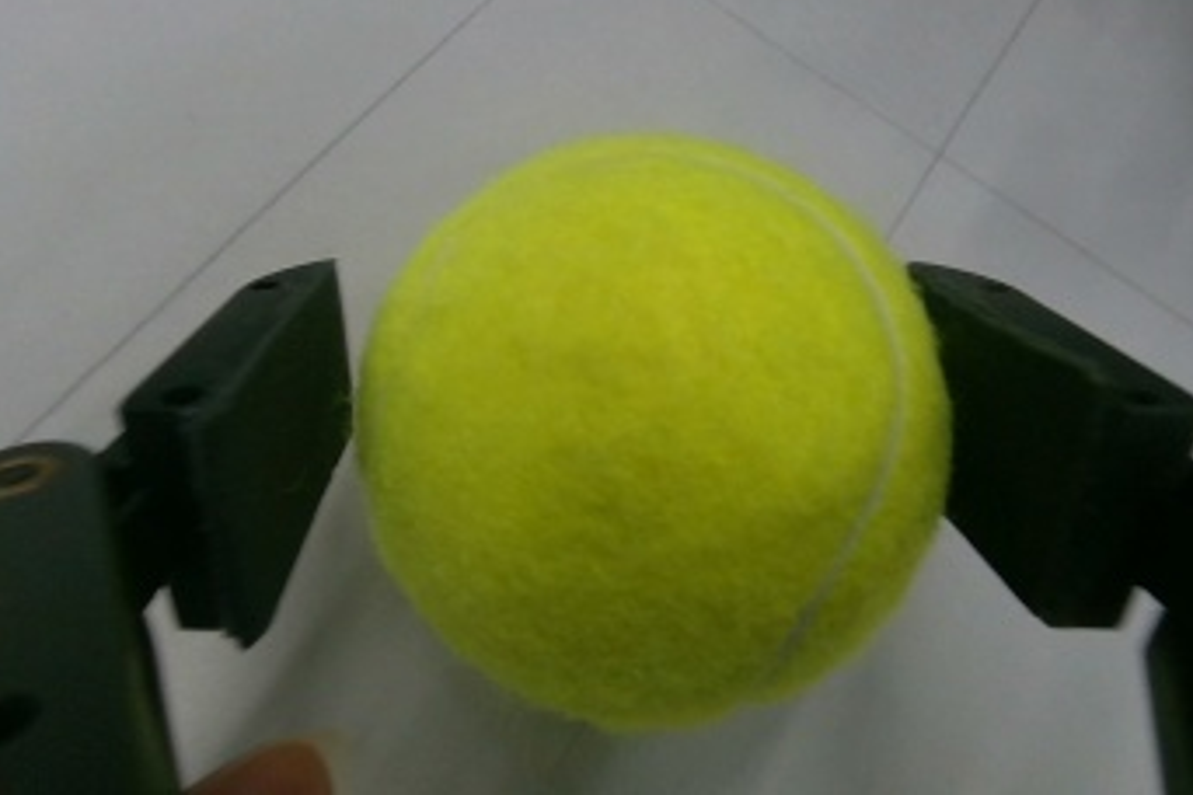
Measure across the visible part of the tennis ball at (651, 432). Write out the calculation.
Real size ≈ 5.4 cm
Opposite edges: (361, 432), (947, 432)
Size in the image = 947 − 361 = 586 px
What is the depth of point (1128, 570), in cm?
7.6
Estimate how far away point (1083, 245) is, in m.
0.157
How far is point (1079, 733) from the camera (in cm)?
12.2
